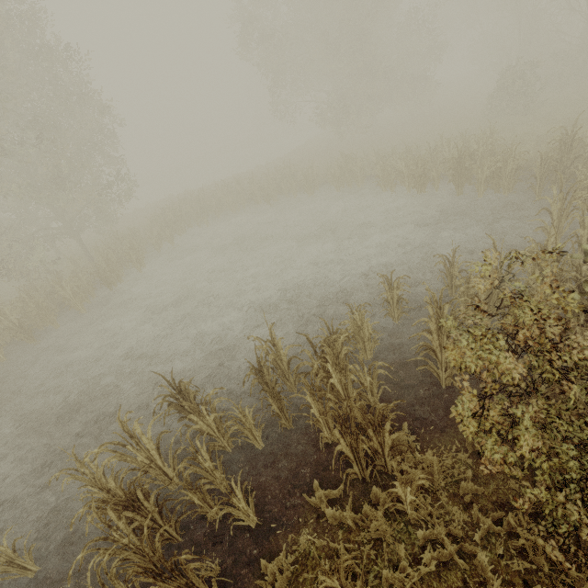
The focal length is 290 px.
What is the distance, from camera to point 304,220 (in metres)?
15.4

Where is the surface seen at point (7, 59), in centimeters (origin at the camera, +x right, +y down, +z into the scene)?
(-1380, -1132, 1417)

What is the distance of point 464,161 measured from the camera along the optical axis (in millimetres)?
11391

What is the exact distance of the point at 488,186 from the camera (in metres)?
11.2

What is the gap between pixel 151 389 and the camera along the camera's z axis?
315 inches

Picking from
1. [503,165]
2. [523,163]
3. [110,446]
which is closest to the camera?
[110,446]

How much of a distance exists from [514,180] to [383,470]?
1101cm

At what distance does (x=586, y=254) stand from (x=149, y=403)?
9.33 metres

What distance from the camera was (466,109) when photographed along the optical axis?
23.5 meters

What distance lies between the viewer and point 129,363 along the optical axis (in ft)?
30.6

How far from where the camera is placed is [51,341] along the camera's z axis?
12.2 metres

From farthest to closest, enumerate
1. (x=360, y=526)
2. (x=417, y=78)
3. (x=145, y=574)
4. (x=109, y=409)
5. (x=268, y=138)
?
(x=268, y=138) → (x=417, y=78) → (x=109, y=409) → (x=360, y=526) → (x=145, y=574)

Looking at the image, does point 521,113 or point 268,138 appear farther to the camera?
point 268,138

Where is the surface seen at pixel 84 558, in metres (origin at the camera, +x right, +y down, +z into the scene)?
(-3.51, 4.44, 4.94)

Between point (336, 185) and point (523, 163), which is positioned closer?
point (523, 163)

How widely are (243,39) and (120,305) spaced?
836 inches

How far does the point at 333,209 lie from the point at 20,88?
1608 centimetres

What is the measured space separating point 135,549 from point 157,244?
53.6ft

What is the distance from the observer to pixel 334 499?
455 centimetres

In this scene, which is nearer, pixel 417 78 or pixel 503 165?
pixel 503 165

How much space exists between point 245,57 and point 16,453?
26.1 m

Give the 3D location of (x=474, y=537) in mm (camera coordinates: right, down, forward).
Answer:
(2192, 2962, 3570)

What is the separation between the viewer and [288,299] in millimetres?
9688
